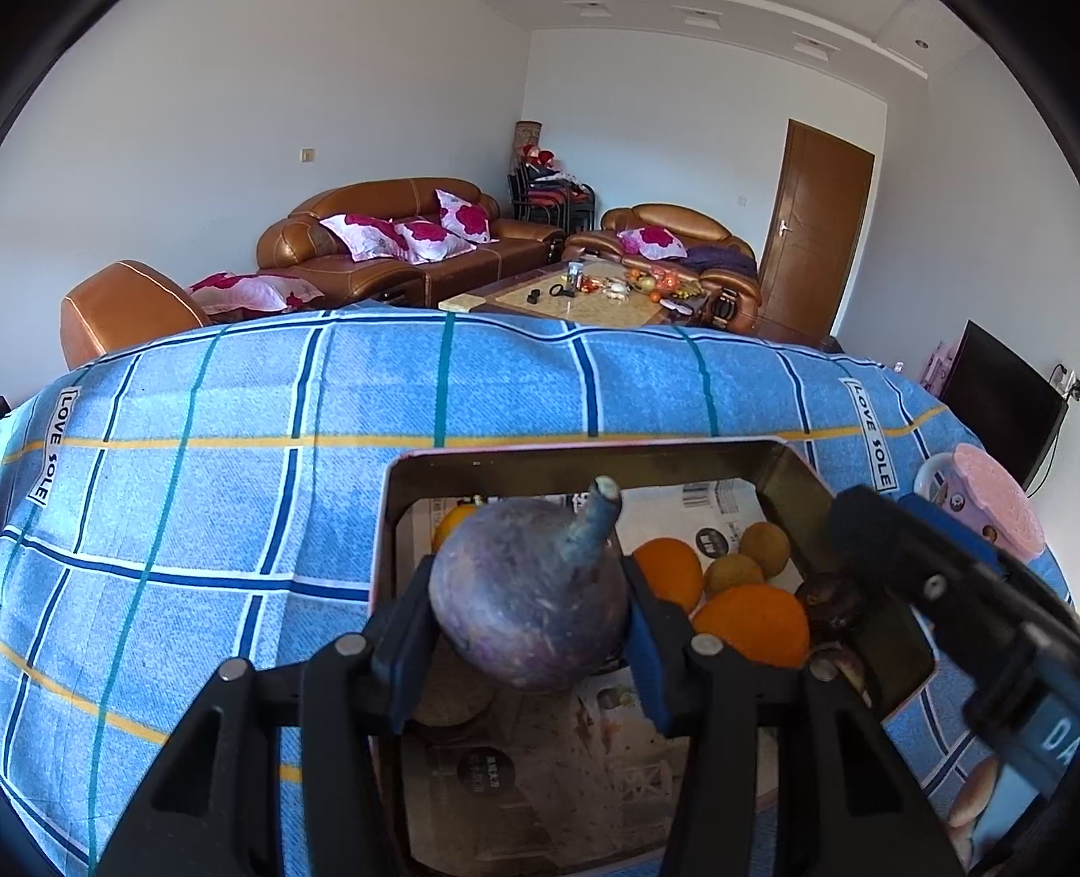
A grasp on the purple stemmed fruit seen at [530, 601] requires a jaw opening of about 4.3 cm.
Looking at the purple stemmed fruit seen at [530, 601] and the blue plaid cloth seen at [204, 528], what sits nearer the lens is the purple stemmed fruit.
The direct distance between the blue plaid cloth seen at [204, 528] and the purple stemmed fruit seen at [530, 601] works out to 18.1 cm.
